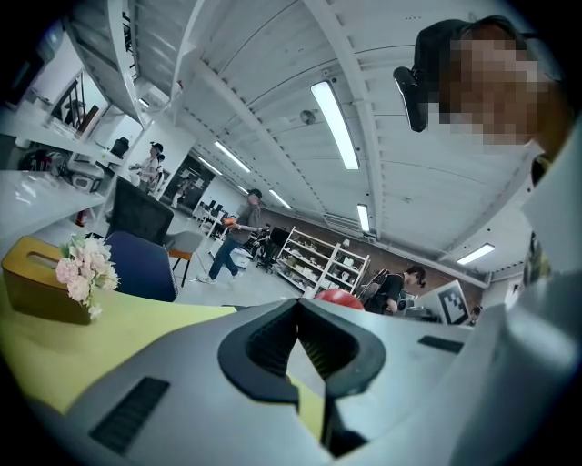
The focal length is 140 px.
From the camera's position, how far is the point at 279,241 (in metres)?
4.876

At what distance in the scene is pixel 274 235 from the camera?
16.056ft

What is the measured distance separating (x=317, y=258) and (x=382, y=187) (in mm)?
3051

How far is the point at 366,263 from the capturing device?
376.8 cm

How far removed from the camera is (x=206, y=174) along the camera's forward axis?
14.885 ft

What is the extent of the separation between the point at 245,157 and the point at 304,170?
83.85 inches

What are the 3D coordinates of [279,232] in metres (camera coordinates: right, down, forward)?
(-0.502, 0.020, 4.919)

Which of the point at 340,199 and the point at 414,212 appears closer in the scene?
the point at 414,212

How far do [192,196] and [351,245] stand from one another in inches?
240.38

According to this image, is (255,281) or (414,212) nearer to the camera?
(414,212)

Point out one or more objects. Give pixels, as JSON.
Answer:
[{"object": "apple", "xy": [339, 297]}]

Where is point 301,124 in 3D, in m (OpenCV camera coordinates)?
(0.131, -1.804, 1.955)

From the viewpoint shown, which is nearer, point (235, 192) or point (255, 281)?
point (255, 281)

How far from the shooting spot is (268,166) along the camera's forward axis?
382.9cm

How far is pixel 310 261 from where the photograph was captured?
4.636 meters

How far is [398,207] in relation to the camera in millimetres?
2568

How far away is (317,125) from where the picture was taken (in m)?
1.830

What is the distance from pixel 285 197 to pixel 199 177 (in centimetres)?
341.2
